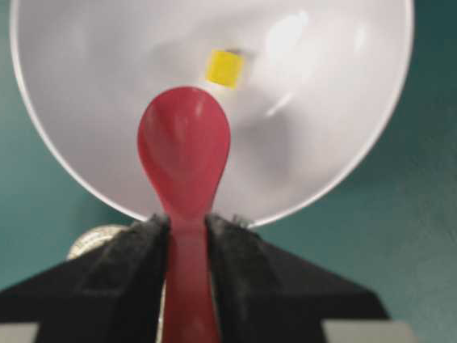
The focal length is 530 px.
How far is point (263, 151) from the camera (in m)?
0.237
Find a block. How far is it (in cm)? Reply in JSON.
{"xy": [224, 68], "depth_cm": 24.0}
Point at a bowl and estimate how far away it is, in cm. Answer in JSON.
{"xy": [328, 106], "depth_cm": 22.0}
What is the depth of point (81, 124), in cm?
22.6
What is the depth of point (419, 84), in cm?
24.7
